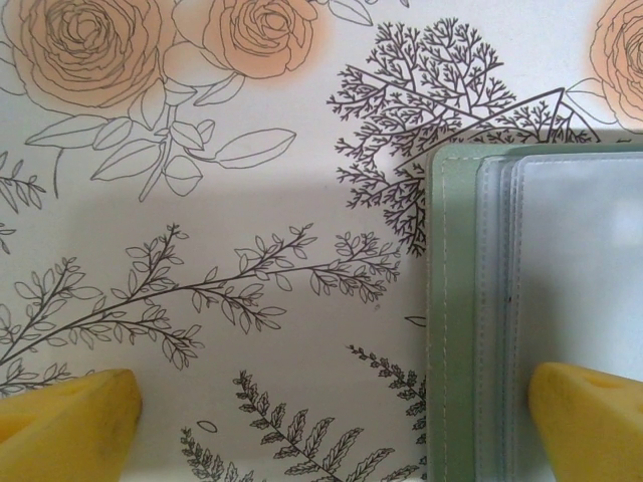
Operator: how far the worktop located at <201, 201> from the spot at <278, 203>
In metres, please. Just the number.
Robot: 0.019
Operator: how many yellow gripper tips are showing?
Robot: Two
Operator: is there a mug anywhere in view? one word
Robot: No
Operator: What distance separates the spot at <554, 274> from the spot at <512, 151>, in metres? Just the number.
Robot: 0.030
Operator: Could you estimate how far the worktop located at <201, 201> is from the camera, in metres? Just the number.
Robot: 0.096
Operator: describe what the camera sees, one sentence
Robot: A sage-green wallet-like item with clear plastic sleeves lies on a pale surface printed with line-drawn leaves and orange flowers, with yellow gripper tips at the bottom corners.
